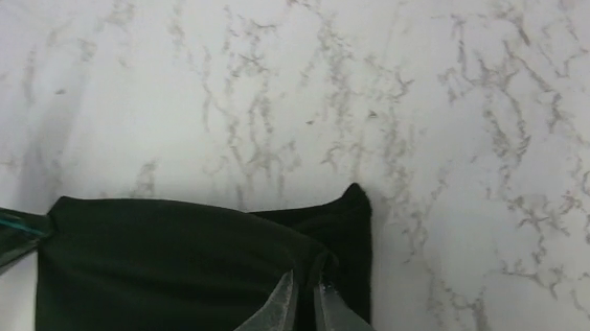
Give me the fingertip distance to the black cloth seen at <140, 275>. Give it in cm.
12.8 centimeters

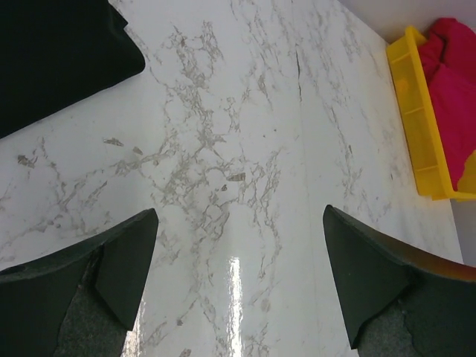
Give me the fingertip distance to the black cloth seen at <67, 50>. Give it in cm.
18.2 centimeters

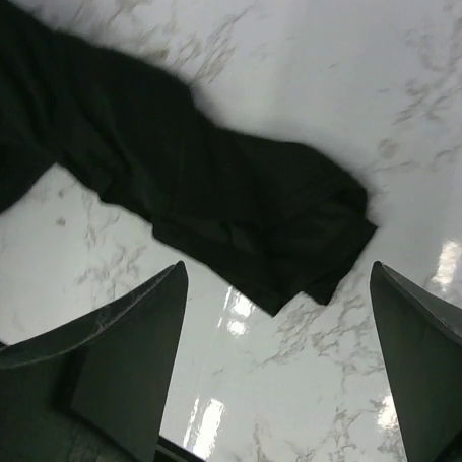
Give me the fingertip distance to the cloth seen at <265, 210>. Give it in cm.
13.3 centimeters

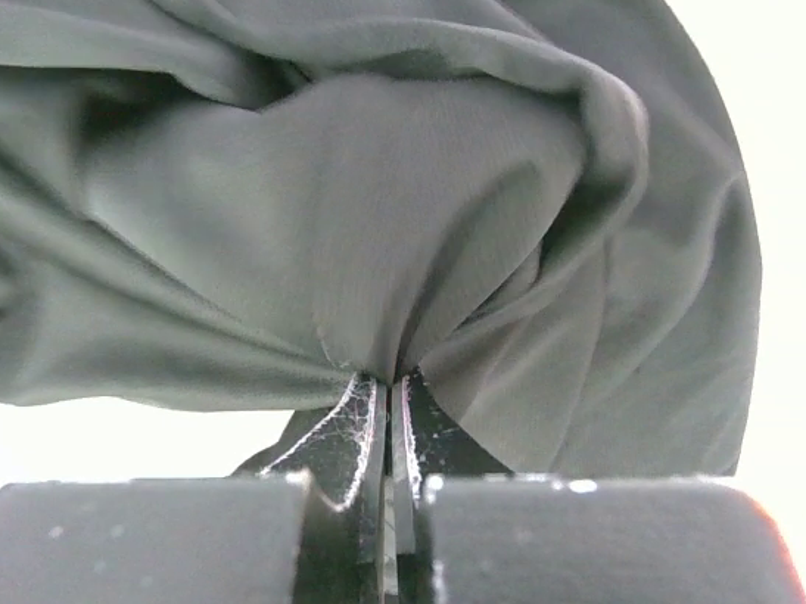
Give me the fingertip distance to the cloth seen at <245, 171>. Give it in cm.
6.8 centimeters

